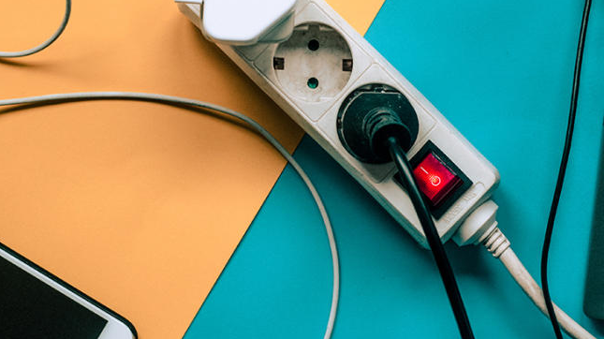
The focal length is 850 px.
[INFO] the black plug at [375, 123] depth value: 38.0 centimetres
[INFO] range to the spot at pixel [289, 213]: 44.4 centimetres
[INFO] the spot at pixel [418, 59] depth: 44.6 centimetres
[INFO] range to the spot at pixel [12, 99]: 44.1 centimetres
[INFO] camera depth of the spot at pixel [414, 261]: 44.3 centimetres
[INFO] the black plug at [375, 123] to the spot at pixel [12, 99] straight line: 19.4 centimetres
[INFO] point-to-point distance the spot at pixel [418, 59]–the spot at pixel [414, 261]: 10.6 centimetres
